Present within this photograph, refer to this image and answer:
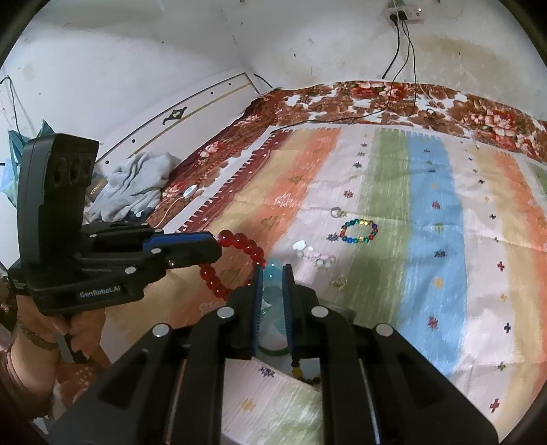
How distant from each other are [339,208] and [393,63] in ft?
2.918

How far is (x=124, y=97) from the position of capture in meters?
0.630

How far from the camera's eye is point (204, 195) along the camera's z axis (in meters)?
0.578

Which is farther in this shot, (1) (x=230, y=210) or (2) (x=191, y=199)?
(2) (x=191, y=199)

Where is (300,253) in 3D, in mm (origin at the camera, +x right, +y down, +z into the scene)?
(45, 53, 347)

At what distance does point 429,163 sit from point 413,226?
23.0 cm

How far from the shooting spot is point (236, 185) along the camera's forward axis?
0.568 m

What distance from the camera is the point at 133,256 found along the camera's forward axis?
108 millimetres

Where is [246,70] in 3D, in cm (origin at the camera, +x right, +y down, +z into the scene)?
(-16.9, -95.2, 106.3)

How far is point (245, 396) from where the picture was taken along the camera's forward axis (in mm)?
200

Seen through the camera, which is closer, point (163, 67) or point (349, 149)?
point (349, 149)

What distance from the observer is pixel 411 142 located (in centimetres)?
48.7

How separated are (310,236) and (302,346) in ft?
1.010

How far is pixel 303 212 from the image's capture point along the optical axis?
0.417 m

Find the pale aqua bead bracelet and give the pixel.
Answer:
(272,284)

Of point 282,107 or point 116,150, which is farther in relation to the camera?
point 282,107

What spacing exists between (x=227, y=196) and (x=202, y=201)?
0.254 ft

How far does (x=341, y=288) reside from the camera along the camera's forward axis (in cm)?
28.3
